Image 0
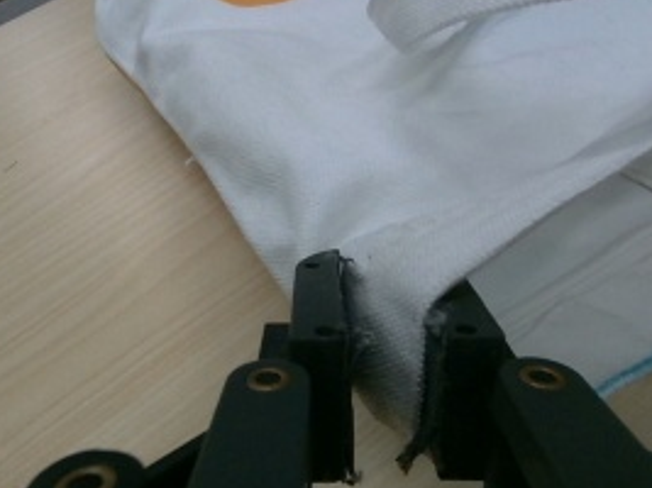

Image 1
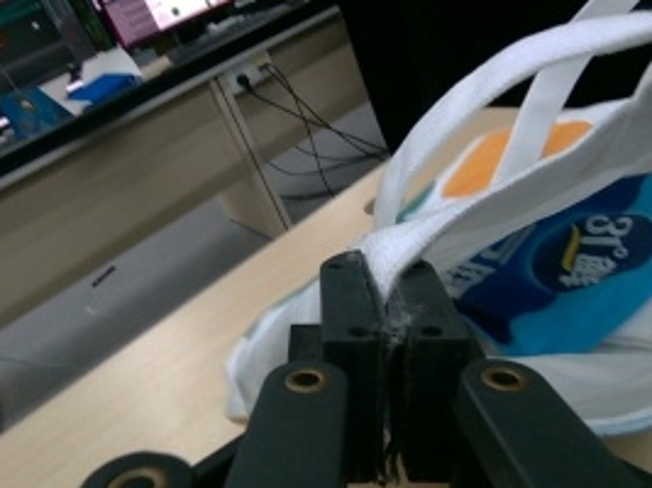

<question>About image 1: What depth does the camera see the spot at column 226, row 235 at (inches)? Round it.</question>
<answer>The spot at column 226, row 235 sits about 97 inches away.</answer>
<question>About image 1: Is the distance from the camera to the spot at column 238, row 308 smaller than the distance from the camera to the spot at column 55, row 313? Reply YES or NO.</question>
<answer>YES</answer>
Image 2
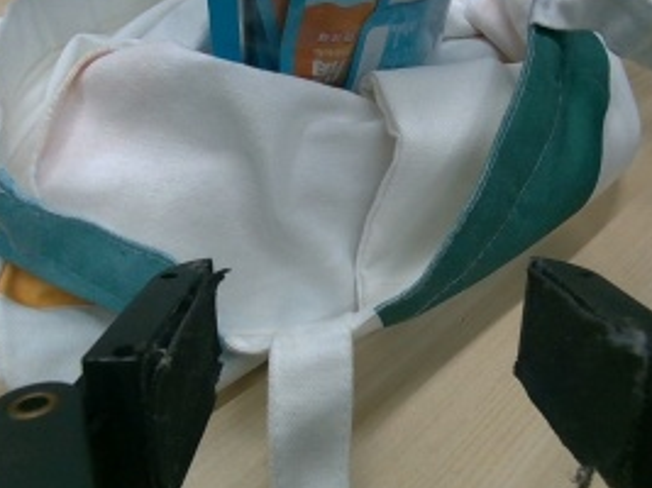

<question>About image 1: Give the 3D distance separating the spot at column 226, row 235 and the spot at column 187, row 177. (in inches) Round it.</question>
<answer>approx 26 inches</answer>
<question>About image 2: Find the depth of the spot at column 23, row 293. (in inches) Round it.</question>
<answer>It's about 7 inches away.</answer>
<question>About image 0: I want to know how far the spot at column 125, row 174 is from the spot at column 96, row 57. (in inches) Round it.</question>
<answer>About 5 inches apart.</answer>
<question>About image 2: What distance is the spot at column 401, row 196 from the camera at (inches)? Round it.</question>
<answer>About 7 inches.</answer>
